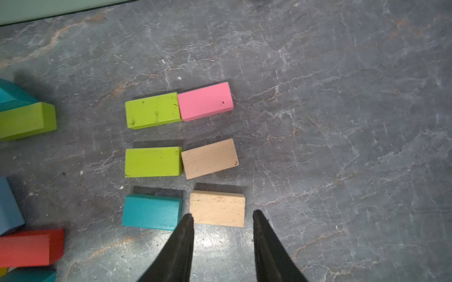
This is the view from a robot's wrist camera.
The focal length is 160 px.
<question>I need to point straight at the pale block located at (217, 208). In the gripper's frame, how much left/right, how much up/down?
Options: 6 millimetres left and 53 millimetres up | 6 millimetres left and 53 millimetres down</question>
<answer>6 millimetres left and 53 millimetres down</answer>
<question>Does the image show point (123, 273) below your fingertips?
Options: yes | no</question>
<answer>yes</answer>
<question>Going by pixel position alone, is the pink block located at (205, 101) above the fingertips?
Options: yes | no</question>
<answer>yes</answer>
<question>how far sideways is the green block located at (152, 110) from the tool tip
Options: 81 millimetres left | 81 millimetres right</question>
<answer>81 millimetres left</answer>
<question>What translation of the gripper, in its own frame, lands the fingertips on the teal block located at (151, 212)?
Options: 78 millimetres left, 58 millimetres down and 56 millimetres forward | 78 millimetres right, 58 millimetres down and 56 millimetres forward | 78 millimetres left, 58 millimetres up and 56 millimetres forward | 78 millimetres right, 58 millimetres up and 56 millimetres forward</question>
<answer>78 millimetres left, 58 millimetres down and 56 millimetres forward</answer>
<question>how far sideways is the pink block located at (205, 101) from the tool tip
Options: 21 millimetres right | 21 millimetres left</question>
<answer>21 millimetres left</answer>
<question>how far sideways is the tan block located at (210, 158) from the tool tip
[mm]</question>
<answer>14 millimetres left.</answer>
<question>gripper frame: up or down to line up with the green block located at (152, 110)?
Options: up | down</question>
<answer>up</answer>
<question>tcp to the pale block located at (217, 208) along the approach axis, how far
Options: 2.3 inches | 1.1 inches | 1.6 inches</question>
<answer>2.3 inches</answer>
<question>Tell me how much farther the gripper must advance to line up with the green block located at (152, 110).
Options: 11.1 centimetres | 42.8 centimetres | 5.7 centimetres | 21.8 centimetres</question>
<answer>11.1 centimetres</answer>
